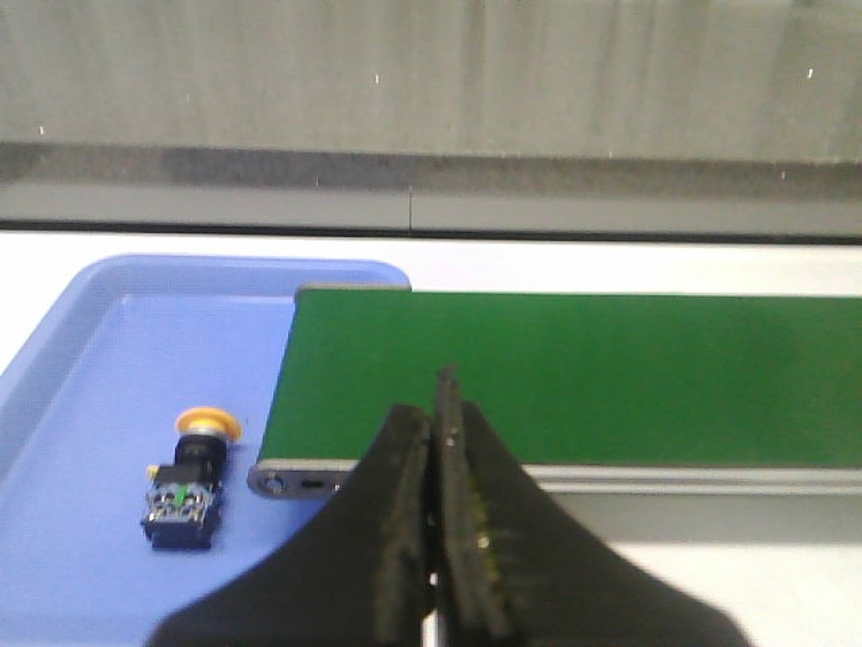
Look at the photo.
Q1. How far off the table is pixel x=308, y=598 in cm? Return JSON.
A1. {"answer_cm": 28.3}

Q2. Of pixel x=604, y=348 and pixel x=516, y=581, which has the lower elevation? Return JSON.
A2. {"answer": "pixel x=604, y=348"}

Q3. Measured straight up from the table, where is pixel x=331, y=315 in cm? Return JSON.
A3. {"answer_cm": 6.4}

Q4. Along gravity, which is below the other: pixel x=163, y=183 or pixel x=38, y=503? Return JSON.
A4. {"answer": "pixel x=38, y=503"}

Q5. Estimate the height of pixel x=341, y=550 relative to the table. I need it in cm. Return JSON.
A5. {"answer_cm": 27.8}

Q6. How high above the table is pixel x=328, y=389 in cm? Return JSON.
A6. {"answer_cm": 6.3}

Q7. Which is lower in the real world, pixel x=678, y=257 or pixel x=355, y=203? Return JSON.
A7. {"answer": "pixel x=678, y=257"}

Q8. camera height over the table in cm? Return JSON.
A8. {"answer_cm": 34.5}

